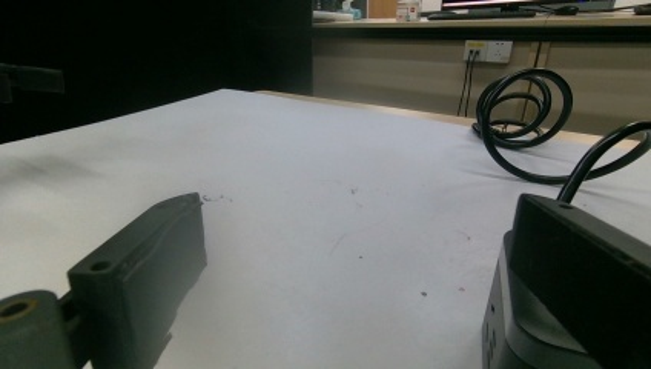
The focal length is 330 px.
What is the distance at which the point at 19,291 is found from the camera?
20.2 centimetres

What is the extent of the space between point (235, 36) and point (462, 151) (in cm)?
99.7

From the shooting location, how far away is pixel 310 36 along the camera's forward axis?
1438 millimetres

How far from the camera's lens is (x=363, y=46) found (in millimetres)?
1610

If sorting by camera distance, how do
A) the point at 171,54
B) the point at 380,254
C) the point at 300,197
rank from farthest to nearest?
the point at 171,54
the point at 300,197
the point at 380,254

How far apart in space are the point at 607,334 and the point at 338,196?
0.228 meters

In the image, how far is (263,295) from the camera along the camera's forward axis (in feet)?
0.626

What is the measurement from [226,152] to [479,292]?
30.1 centimetres

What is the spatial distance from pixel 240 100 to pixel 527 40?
3.788 ft

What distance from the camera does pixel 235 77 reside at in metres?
1.152

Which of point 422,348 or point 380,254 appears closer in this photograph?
point 422,348

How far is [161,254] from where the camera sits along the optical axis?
70mm

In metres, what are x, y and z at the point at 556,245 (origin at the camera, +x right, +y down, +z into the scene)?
(0.054, 0.014, 0.078)

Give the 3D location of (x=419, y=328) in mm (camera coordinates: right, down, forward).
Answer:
(47, 72, 166)

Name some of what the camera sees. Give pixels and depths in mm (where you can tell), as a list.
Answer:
- adapter [512, 329]: 104 mm
- coil [525, 100]

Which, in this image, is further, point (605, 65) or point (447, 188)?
point (605, 65)

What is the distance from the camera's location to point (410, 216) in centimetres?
25.4

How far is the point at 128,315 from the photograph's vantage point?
5.9cm
